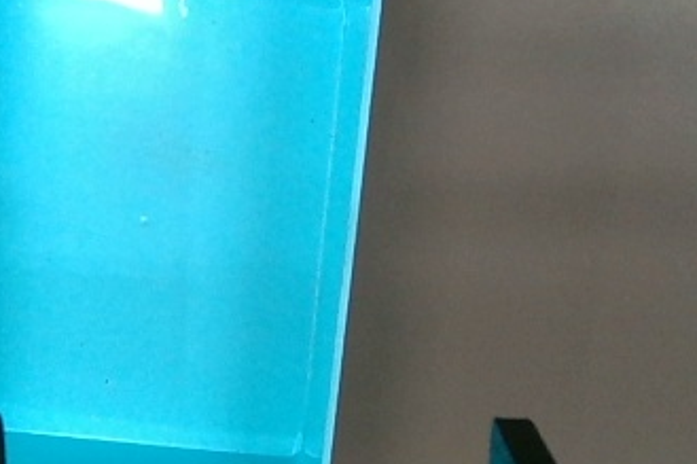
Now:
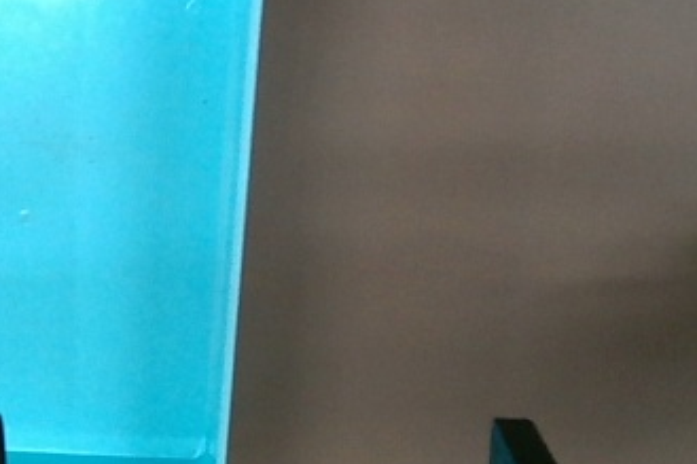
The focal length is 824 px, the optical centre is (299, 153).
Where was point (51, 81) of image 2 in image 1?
[175, 99]
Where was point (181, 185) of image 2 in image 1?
[288, 197]
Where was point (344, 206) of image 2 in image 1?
[438, 219]
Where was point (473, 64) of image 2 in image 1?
[562, 89]
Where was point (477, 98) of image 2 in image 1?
[566, 120]
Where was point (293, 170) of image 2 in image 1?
[392, 185]
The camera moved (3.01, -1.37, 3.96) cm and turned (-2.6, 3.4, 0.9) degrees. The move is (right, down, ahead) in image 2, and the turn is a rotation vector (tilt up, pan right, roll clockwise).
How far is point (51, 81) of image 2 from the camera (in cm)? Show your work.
Match in image 1: (175, 99)
Lens distortion: small
With the camera's turn undone = (175, 99) rotated by (2.6, -3.4, -0.9) degrees = (123, 63)
Disparity in x = 123 - 51 = 72 px
Pixels from centre = 123 - 299 = -176 px
Depth = (focal length × move right - pixels from centre × move ahead) / disparity = (824 × 3.01 - (-176) × 3.96) / 72 = (2480.24 - (-696.96)) / 72 = 3177.2 / 72 = 44.1 cm
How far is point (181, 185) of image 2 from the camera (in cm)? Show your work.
Match in image 1: (288, 197)
Lens distortion: small
With the camera's turn undone = (288, 197) rotated by (2.6, -3.4, -0.9) degrees = (239, 160)
Disparity in x = 239 - 181 = 58 px
Pixels from centre = 239 - 299 = -60 px
Depth = (focal length × move right - pixels from centre × move ahead) / disparity = (824 × 3.01 - (-60) × 3.96) / 58 = (2480.24 - (-237.6)) / 58 = 2717.84 / 58 = 46.9 cm
